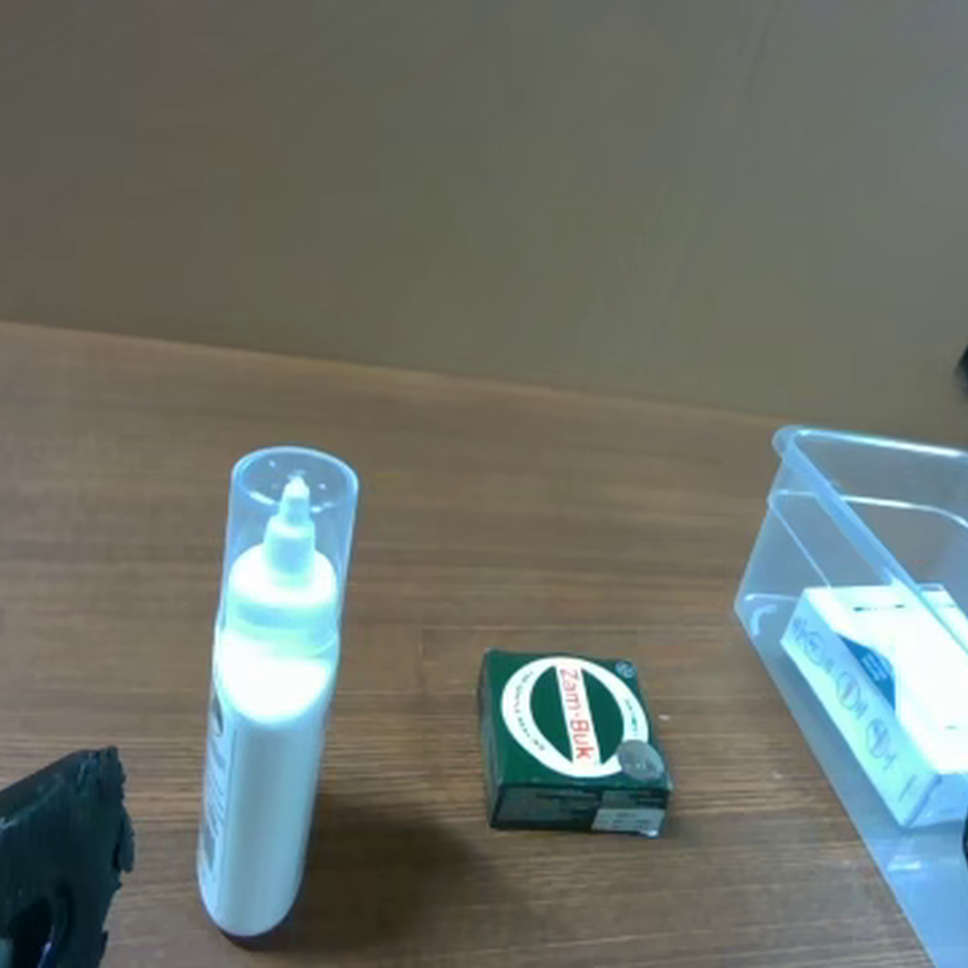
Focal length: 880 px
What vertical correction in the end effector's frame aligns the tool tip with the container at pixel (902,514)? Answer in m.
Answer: down: 0.139 m
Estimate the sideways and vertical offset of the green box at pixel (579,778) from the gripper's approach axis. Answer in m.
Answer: right: 0.009 m, then down: 0.149 m
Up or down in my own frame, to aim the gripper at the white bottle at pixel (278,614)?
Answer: down
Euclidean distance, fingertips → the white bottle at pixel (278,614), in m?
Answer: 0.125 m
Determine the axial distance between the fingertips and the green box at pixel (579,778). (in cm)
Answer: 15.4 cm
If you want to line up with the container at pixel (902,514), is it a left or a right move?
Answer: right
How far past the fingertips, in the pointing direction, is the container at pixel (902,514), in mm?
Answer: 326 mm
